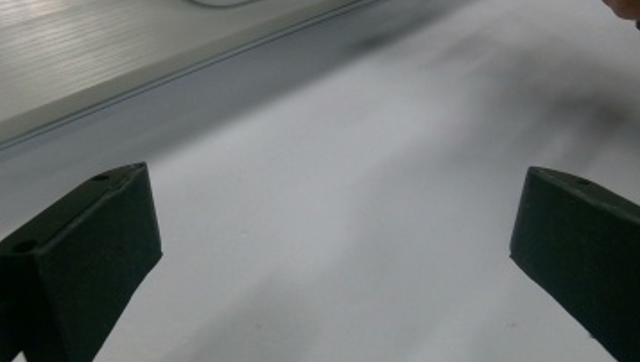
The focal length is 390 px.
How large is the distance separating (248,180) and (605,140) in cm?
20.4

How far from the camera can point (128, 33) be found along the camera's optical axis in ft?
0.663

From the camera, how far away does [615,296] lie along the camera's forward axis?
0.071 m

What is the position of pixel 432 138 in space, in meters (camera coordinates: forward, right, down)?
(0.207, 0.059, -0.022)

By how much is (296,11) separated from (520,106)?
147mm

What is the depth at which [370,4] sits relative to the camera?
0.289m

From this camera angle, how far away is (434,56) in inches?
10.16

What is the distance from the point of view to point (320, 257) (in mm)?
154

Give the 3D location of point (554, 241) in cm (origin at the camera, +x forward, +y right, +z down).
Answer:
(8.4, 5.0, 1.3)

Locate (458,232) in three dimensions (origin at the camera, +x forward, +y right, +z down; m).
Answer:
(0.171, 0.060, 0.022)

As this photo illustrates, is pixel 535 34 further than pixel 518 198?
Yes

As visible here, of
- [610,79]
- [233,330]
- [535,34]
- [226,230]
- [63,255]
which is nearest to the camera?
[63,255]

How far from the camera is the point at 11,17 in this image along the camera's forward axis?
198 millimetres

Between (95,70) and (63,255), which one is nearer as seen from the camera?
(63,255)

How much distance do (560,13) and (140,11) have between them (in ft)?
1.035

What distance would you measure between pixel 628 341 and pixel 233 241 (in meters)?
0.122

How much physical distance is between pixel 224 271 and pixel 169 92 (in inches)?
4.25

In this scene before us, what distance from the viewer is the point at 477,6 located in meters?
0.312

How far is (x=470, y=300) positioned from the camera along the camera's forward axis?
152 mm

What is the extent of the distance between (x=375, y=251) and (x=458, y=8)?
0.234 meters

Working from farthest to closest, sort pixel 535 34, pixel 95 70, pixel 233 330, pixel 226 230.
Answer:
1. pixel 535 34
2. pixel 95 70
3. pixel 226 230
4. pixel 233 330

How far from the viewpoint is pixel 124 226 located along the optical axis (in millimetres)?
79

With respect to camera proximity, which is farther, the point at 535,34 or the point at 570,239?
the point at 535,34
